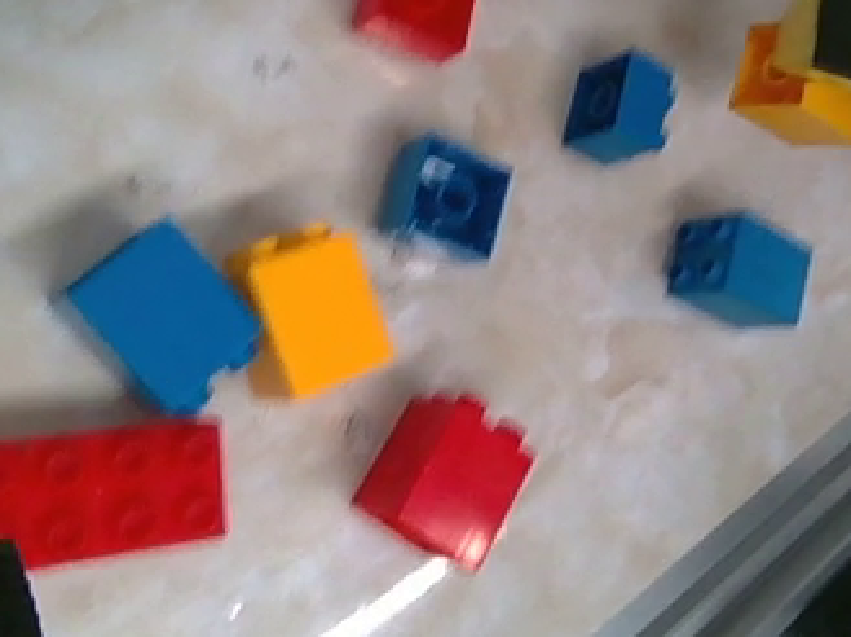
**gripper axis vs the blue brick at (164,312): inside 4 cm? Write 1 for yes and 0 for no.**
0

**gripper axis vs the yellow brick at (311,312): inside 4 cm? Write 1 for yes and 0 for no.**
0

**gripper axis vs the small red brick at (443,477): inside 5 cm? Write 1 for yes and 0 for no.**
0

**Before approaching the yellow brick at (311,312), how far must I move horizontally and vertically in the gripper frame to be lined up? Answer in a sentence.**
To center the yellow brick at (311,312) on the tool axis, the gripper moves 5.8 cm to the left and 6.8 cm down.

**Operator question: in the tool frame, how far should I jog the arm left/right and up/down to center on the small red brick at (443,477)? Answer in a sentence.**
The gripper should go 2.4 cm to the left and 11.8 cm down.

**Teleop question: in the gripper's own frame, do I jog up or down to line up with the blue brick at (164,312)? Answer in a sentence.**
In the gripper frame, the vertical direction toward the blue brick at (164,312) is down.

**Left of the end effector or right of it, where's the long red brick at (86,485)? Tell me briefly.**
Left, as far as I can tell.

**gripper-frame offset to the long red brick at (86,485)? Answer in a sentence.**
Using the gripper's own axes, the move from the fingertips to the long red brick at (86,485) is 10.8 cm to the left, 9.4 cm down and 12.5 cm forward.

